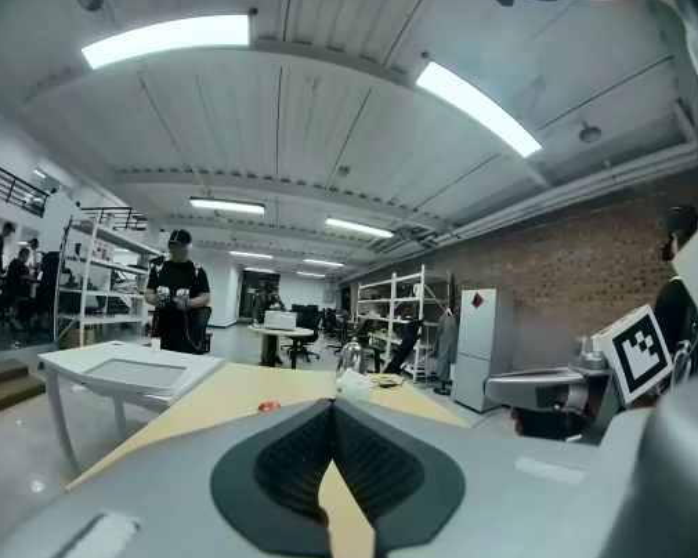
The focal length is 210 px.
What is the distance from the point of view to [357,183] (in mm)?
2850

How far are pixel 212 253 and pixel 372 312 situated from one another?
4.598 m

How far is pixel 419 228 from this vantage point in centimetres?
408.3

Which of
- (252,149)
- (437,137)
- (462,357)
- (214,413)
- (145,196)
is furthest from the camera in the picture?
(145,196)

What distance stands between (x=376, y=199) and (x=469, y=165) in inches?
57.00

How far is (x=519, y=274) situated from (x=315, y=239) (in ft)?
12.978

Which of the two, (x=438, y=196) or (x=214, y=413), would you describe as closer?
(x=214, y=413)

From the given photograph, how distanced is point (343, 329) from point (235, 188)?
3971mm

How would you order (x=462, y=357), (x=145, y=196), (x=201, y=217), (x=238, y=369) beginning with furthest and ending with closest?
(x=201, y=217) → (x=145, y=196) → (x=462, y=357) → (x=238, y=369)

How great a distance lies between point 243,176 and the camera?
2.648 m

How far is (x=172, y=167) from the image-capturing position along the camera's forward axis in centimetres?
223.3

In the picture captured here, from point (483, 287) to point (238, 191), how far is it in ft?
13.458

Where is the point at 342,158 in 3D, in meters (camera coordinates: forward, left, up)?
(2.354, 0.062, 1.453)

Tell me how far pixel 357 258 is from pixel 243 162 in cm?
371.3

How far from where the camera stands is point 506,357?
226.7 cm

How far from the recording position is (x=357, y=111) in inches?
65.99

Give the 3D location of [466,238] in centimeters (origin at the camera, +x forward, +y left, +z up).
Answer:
(333.0, -197.9, 70.9)

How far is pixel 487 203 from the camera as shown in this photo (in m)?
2.883

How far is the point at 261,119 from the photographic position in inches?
68.07

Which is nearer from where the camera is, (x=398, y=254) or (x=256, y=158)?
(x=256, y=158)

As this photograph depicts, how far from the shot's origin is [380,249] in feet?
15.970

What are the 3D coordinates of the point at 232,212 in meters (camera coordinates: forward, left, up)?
(3.809, 2.321, 1.413)

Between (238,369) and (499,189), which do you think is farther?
(499,189)
